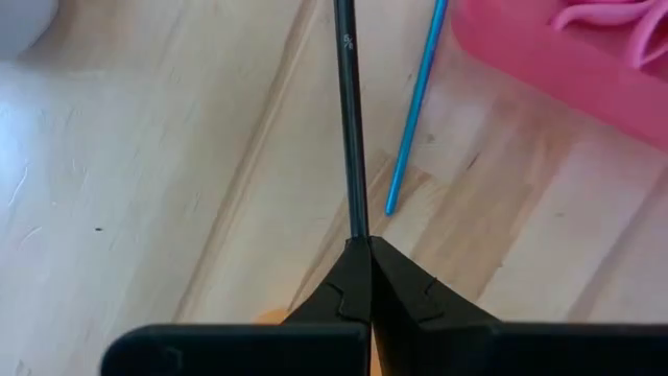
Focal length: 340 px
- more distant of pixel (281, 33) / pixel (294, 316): Pixel (281, 33)
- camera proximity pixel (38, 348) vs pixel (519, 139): Pixel (519, 139)
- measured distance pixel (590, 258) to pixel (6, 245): 30.8 cm
